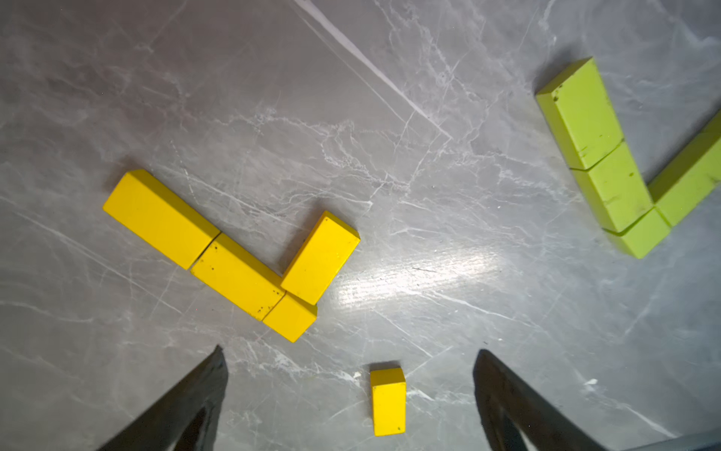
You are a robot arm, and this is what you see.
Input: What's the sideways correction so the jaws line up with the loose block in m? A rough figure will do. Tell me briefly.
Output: Looks like 0.03 m right.
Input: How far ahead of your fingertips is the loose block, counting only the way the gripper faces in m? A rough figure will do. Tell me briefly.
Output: Estimated 0.07 m.
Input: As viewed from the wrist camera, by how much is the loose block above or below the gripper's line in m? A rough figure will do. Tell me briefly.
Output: You need 0.15 m down.
